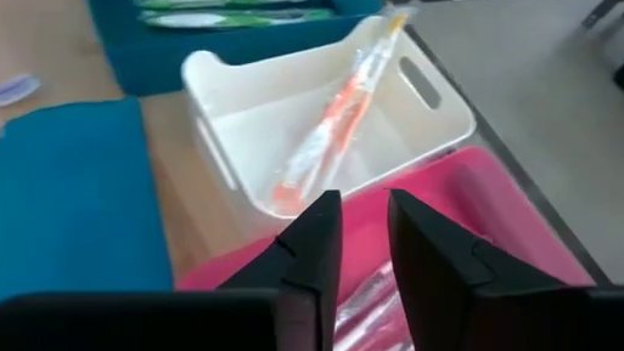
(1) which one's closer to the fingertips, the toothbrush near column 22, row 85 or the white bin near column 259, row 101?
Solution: The white bin
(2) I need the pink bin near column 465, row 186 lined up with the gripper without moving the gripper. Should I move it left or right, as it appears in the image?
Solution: Left
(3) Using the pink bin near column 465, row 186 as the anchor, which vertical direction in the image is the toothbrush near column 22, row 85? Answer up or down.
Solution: Up
